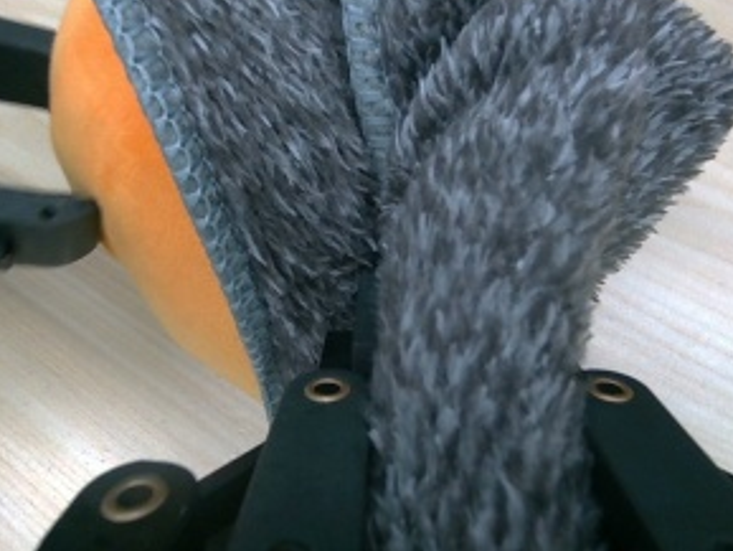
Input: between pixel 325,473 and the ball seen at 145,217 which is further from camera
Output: the ball seen at 145,217
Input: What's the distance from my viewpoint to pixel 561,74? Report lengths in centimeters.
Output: 7.5 cm
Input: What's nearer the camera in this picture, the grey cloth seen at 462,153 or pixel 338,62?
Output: the grey cloth seen at 462,153
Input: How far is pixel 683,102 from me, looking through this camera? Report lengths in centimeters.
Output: 10.0 cm
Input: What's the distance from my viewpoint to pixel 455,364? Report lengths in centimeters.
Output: 6.8 cm
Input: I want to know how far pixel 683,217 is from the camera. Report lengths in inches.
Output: 7.8 in
